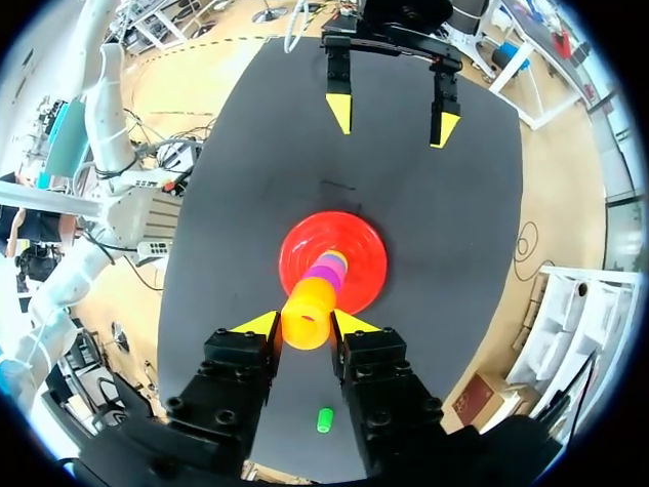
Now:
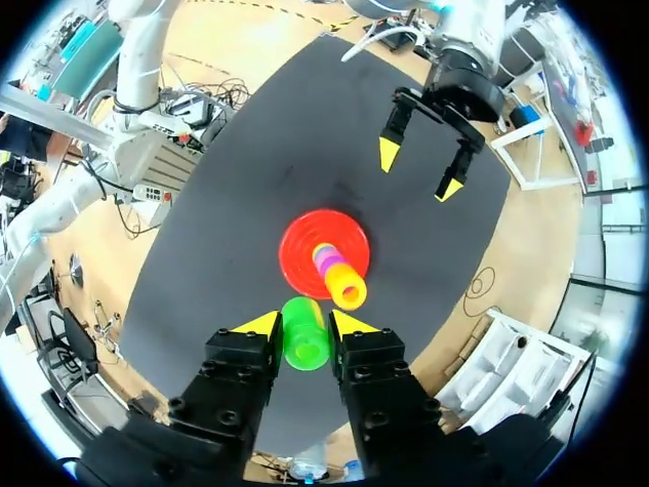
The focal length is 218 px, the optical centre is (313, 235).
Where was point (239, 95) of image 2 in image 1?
hidden
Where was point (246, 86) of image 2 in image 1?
hidden
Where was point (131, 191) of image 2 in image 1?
[135, 250]
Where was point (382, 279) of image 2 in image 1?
[408, 275]
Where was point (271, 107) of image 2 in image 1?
[234, 127]
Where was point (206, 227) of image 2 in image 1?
[205, 266]
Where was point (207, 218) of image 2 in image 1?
[204, 258]
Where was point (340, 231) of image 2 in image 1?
[342, 231]
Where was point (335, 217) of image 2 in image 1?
[330, 218]
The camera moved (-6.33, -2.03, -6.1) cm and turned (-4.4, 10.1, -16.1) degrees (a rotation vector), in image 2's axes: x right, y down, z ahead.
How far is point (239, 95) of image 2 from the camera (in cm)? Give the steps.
In image 1: hidden, so can't triangulate
Depth by eye ~ 101.0 cm
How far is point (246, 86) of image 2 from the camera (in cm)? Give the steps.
In image 1: hidden, so can't triangulate
Depth by eye ~ 100.1 cm
